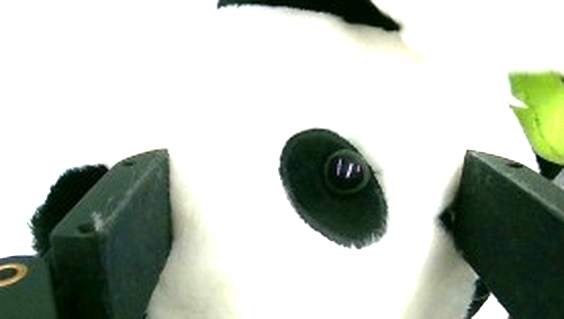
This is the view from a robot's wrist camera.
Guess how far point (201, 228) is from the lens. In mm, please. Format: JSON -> {"value_mm": 102}
